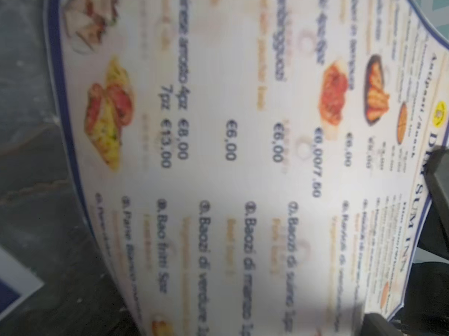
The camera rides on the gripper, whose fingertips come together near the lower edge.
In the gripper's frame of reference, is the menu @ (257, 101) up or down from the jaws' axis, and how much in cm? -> 7.9 cm up
